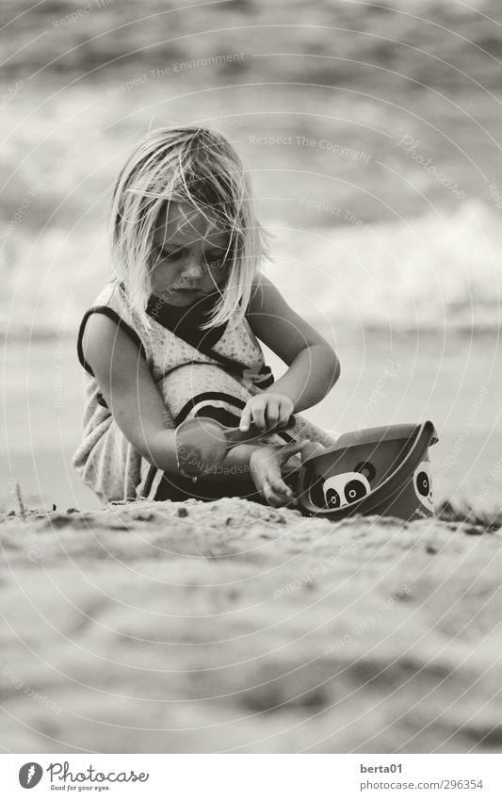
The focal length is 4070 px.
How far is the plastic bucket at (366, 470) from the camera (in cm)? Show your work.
Endpoints: (298, 477), (430, 477)
Physical span ≈ 14.8 cm
Span in the image = 430 - 298 = 132 px
Depth = focal length · physical span / span in the image = 4070 · 14.8 / 132 = 456.3 cm
